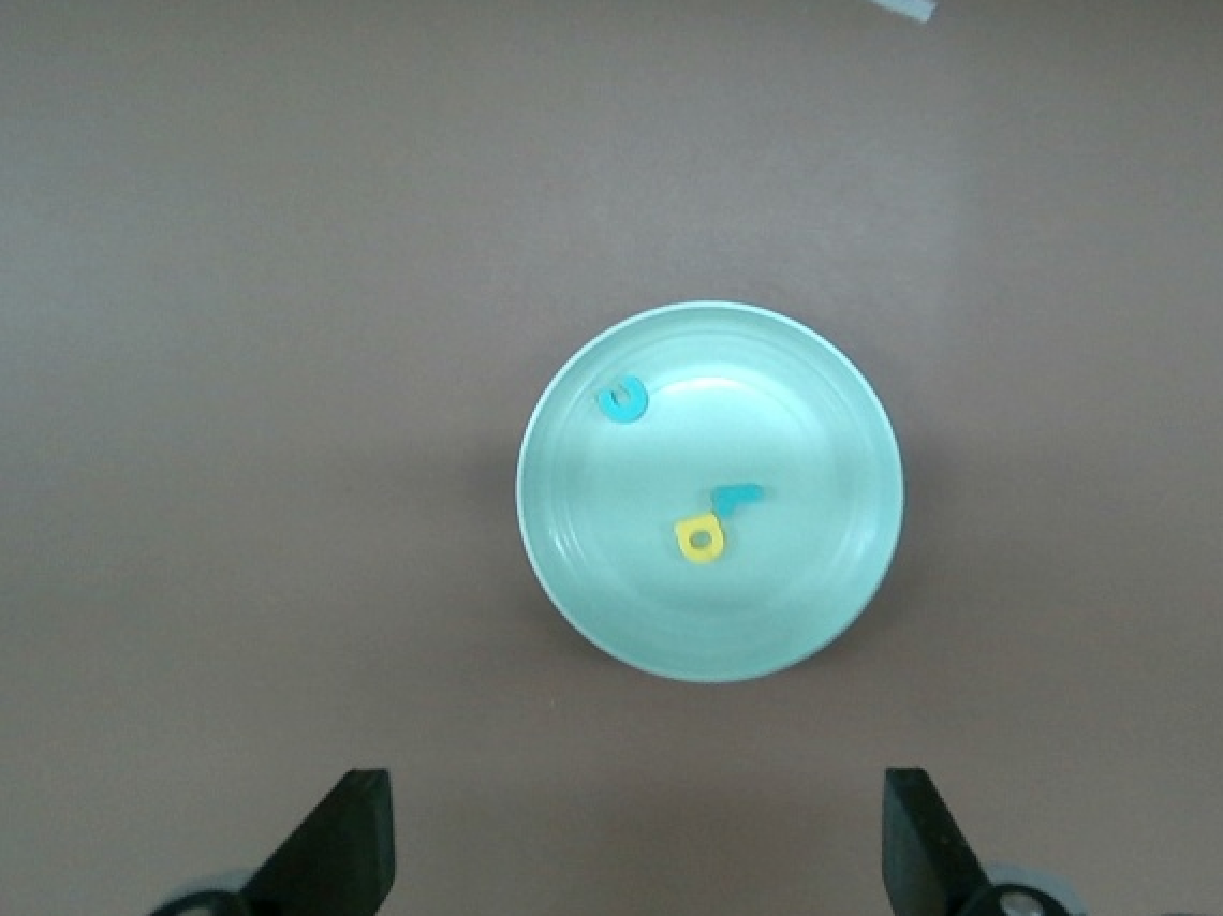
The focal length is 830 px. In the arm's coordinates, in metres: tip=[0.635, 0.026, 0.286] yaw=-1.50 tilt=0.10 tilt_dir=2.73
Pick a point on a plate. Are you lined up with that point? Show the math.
Plate: at (709, 483)
Going straight down, the gripper lands at: (700, 492)
Error right in the picture ≈ 0.004 m
Error up in the picture ≈ 0.005 m
Picture right, in the arm's axes = (cos(yaw), sin(yaw)) = (cos(-1.50), sin(-1.50)) = (0.071, -0.997)
Picture up, in the arm's axes = (-sin(yaw), cos(yaw)) = (0.997, 0.071)
Move = error right × picture right + error up × picture up = 0.004 × (0.071, -0.997) + 0.005 × (0.997, 0.071) = (0.005, -0.004) m
New position = tip + move = (0.635, 0.026) + (0.005, -0.004) = (0.640, 0.022) m
Distance to move = √(0.005² + (-0.004)²) = 0.006 m
Lined up (within 0.02 m)? 0.006 < 0.02, so yes
